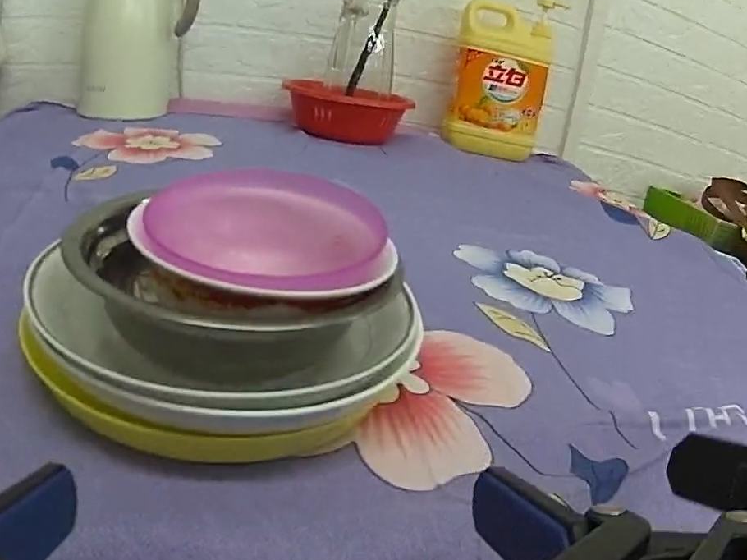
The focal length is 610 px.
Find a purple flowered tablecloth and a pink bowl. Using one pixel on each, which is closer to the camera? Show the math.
Purple flowered tablecloth: pixel (591, 204), depth ≈ 66.4 cm
Pink bowl: pixel (263, 237), depth ≈ 26.0 cm
Comparison: 26.0 < 66.4
Answer: pink bowl
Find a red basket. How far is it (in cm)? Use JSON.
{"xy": [349, 106], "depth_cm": 71.8}
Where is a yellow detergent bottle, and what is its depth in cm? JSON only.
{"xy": [501, 81], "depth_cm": 78.4}
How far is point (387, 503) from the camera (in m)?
0.209
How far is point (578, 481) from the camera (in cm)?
21.3
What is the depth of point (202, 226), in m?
0.253
